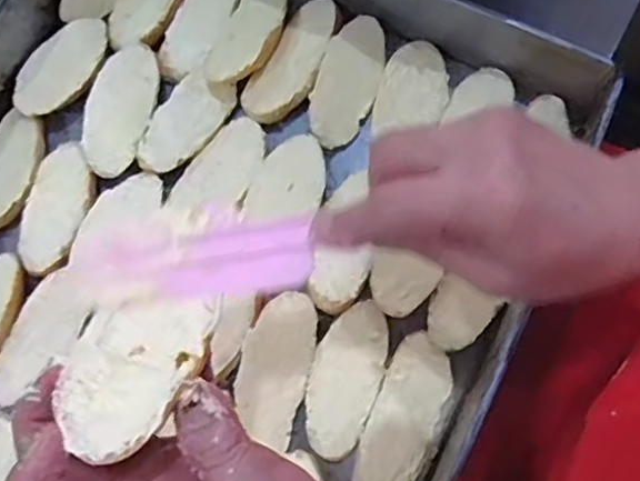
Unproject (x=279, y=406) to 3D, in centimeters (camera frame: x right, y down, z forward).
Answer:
(-2.4, 9.9, 39.9)

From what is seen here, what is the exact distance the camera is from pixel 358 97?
0.429 meters

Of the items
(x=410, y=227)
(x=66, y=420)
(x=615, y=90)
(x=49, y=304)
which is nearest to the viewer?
(x=66, y=420)

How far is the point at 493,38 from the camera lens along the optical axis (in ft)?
1.291

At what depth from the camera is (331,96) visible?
1.399 feet

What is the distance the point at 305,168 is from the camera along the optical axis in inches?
16.32

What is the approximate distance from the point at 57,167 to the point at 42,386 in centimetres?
23.8

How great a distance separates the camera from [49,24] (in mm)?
449

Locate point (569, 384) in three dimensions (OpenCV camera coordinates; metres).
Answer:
(0.139, 0.080, 0.361)

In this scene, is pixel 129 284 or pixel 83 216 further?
pixel 83 216

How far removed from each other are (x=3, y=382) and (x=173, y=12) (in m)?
0.262

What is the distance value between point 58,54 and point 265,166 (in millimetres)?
158

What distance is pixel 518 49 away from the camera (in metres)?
0.390

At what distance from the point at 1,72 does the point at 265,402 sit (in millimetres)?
270

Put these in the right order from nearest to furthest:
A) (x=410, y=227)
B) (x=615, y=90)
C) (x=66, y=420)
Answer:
(x=66, y=420)
(x=410, y=227)
(x=615, y=90)

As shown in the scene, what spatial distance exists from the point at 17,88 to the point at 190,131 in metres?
0.118

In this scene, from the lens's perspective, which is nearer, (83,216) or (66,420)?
(66,420)

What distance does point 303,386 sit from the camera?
40.1 centimetres

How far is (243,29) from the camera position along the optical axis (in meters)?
0.434

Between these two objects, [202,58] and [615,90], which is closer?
[615,90]

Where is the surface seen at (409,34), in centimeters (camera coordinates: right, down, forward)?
(6.0, -13.7, 43.4)

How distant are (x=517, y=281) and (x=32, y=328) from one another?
1.012 ft

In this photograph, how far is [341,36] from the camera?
0.422 meters
